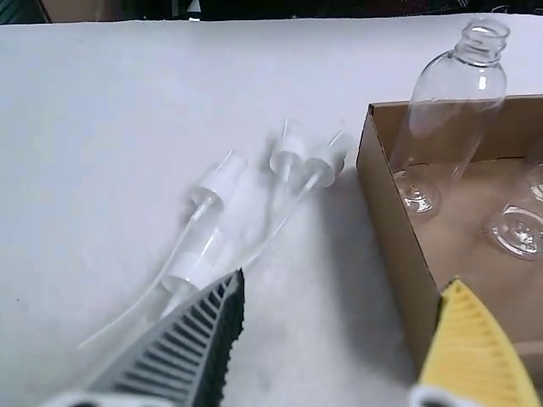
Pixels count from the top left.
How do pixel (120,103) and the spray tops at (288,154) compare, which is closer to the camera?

The spray tops at (288,154) is nearer the lens.

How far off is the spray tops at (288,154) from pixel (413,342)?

It's about 0.136 m.

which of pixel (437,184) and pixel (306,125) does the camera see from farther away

That would be pixel (306,125).

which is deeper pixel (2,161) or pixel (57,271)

Pixel (2,161) is the farther one.

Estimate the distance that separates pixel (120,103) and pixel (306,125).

Around 0.159 m.

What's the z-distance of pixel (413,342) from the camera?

I'd estimate 0.186 m.

